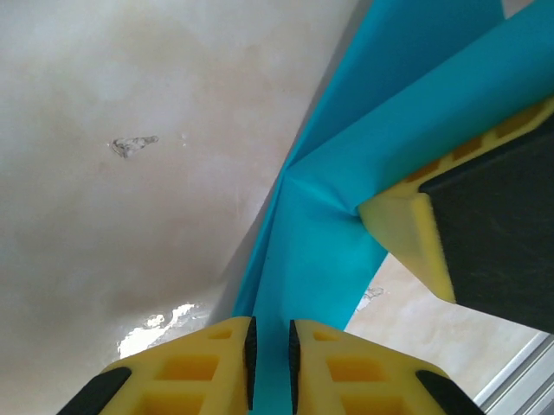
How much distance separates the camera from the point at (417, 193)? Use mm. 79 mm
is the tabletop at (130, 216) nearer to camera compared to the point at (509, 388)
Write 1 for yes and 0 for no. 1
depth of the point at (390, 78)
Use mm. 111 mm
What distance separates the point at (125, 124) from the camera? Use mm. 90 mm
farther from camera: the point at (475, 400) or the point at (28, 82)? the point at (475, 400)
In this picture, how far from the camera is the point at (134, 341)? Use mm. 105 mm
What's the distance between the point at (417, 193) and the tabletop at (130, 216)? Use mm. 76 mm
